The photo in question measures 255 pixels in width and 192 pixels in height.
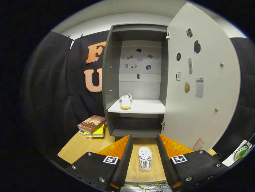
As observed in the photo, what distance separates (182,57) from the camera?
0.23 metres

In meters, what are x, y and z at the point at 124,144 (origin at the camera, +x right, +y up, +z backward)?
(-0.008, -0.082, -0.110)

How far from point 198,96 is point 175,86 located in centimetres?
15.0

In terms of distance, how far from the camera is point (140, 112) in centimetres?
43.7

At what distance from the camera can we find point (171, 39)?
0.994 feet

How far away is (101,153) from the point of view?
0.09 meters

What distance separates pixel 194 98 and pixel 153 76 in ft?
1.69

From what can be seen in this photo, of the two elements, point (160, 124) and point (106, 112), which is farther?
point (160, 124)

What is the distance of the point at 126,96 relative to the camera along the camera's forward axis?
0.59 meters

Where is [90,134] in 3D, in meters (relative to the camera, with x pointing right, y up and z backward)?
(-0.286, -0.303, -0.534)

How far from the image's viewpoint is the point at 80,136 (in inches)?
22.46

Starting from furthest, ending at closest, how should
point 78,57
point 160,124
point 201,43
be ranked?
point 78,57 > point 160,124 > point 201,43

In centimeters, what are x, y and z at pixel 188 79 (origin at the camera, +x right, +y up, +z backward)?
(18.2, 6.1, -21.7)

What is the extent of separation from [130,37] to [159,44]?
25.6cm

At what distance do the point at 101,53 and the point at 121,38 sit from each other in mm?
288

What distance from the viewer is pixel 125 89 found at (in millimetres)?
721

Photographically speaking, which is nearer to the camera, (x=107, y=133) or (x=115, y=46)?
(x=115, y=46)

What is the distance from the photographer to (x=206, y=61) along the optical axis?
12.2 centimetres

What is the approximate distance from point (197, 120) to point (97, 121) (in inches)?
26.22

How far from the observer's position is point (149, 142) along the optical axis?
1.709ft

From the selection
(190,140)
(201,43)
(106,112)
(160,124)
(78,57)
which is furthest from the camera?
(78,57)

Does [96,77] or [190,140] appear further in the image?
[96,77]

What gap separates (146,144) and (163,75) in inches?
22.22
